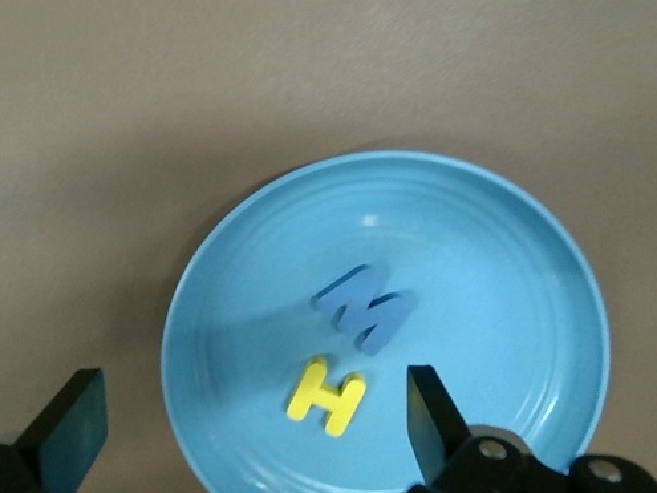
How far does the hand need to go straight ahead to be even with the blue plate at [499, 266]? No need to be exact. Counting only the direction the gripper points, the blue plate at [499, 266] is ahead of the jaw tips by 7 centimetres.
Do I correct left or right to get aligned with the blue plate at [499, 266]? In this image, the blue plate at [499, 266] sits on the gripper's right.
